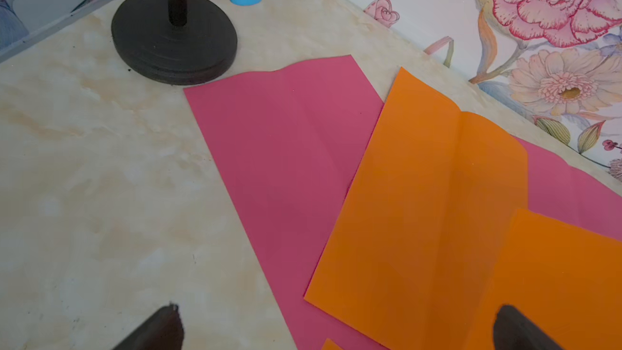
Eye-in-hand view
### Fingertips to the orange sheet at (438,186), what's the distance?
It measures 27.7 cm.

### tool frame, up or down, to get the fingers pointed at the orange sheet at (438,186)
In gripper coordinates, pointing straight at the orange sheet at (438,186) requires the gripper to move down.

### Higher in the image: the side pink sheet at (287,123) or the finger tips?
The side pink sheet at (287,123) is higher in the image.

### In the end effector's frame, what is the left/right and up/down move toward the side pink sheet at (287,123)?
Move the gripper 5.1 cm left and 3.8 cm down.

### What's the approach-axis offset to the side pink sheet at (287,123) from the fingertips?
Around 23.3 cm to go.

